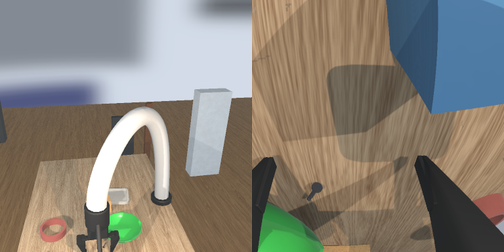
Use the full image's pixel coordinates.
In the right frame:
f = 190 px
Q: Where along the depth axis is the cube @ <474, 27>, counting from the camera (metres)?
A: ~0.03 m
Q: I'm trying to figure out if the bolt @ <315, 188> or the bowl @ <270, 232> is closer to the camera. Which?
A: the bolt
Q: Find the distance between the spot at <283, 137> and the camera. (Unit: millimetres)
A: ~88 mm
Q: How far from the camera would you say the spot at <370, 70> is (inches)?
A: ~3 in
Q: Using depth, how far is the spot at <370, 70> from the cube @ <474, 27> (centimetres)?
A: ~5 cm
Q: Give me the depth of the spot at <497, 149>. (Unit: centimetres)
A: ~12 cm
